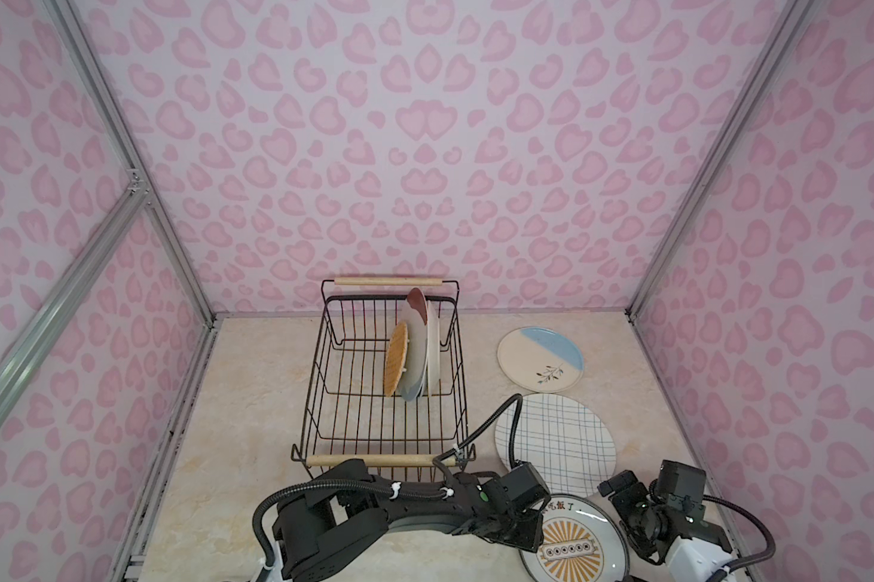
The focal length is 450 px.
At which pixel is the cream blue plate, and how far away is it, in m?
(535, 359), 1.122 m
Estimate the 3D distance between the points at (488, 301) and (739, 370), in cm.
58.4
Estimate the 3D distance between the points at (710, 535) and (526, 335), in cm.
65.2
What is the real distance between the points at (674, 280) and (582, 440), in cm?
48.9
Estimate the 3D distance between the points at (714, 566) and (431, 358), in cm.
54.8
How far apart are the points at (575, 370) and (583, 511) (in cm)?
35.7
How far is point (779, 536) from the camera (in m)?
0.810
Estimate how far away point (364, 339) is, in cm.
114.2
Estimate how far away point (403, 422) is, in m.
0.991
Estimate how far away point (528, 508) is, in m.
0.763
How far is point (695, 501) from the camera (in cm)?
65.2
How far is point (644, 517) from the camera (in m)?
0.712
